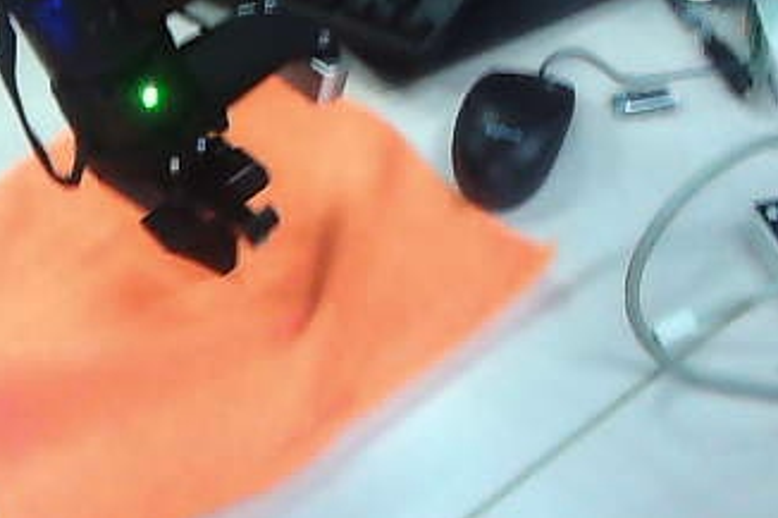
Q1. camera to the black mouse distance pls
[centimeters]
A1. 60.4 cm

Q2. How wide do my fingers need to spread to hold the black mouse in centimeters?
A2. 6.0 cm

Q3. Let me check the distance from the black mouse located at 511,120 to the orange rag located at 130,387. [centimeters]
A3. 25.2 cm

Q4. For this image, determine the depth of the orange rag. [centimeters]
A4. 52.0 cm

